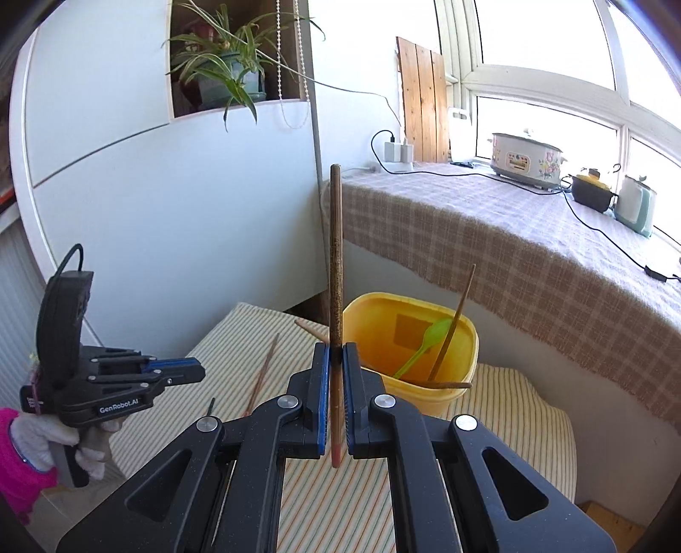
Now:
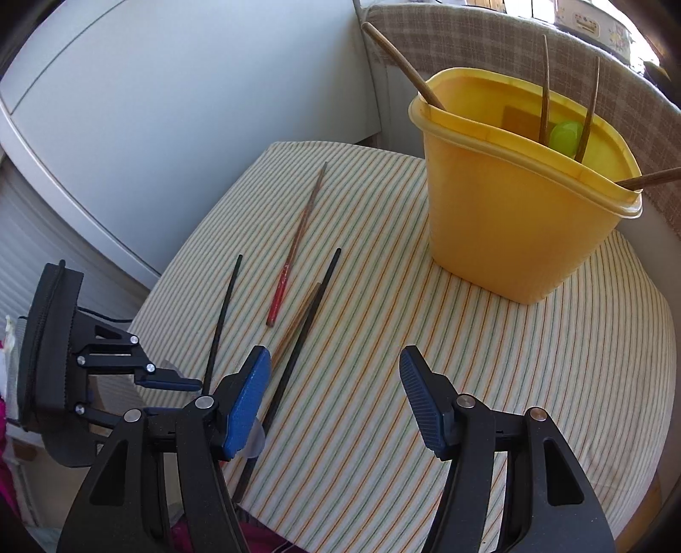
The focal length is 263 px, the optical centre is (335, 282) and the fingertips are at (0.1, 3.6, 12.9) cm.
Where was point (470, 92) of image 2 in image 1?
[374, 308]
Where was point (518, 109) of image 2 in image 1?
[407, 316]
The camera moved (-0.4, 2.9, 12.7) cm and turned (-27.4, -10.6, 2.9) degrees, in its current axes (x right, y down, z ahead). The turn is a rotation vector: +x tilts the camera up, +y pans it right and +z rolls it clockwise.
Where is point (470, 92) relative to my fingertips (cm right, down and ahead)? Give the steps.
Match in image 1: (374, 308)
Lens distortion: too large to triangulate
Estimated depth ≈ 13.4 cm
Right of the camera ≈ 9.9 cm
Down from the camera ≈ -13.8 cm
From the fingertips = (right, down, depth) − fingertips = (9.9, -13.8, 13.4) − (0.1, 3.6, 12.9) = (9.8, -17.4, 0.5) cm
Between the fingers? no
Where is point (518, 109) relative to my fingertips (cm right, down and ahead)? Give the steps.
Match in image 1: (407, 316)
Lens distortion: too large to triangulate
Estimated depth ≈ 12.7 cm
Right of the camera ≈ 13.7 cm
Down from the camera ≈ -12.9 cm
From the fingertips = (right, down, depth) − fingertips = (13.7, -12.9, 12.7) − (0.1, 3.6, 12.9) = (13.6, -16.5, -0.2) cm
Between the fingers? no
